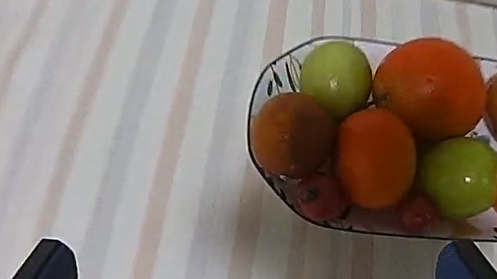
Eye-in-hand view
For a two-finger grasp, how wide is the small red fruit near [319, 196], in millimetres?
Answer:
30 mm
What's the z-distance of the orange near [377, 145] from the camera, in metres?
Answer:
0.281 m
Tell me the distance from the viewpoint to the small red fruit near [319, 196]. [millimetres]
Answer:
286 mm
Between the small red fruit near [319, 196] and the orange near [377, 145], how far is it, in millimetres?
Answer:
46 mm
